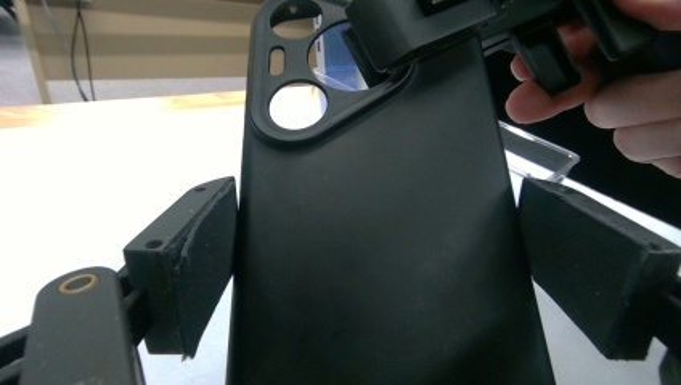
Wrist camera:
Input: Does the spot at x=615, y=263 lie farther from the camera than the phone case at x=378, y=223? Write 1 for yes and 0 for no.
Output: 0
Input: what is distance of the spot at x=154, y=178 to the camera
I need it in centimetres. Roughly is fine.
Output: about 28 cm
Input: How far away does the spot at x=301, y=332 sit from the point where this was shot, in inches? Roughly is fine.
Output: about 3 in
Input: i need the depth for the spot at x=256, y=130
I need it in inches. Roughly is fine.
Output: about 4 in
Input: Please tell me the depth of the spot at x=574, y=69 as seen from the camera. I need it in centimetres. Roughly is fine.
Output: about 13 cm
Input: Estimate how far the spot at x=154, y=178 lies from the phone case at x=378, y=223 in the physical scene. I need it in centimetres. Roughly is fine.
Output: about 25 cm
